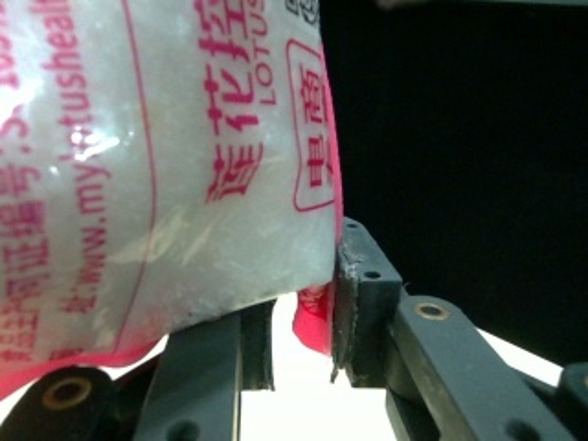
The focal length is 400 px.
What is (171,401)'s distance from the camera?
53 mm

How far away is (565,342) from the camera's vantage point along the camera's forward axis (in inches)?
11.90

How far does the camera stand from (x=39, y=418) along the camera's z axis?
4.9 cm

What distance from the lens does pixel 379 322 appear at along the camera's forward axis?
0.08m

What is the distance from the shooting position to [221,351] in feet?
0.20

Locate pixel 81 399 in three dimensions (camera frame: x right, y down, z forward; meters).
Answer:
(-0.029, 0.024, 0.052)

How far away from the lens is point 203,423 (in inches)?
1.95

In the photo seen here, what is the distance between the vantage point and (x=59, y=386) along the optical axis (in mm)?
54

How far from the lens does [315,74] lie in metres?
0.07

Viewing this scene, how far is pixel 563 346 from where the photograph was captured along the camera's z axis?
30.4cm
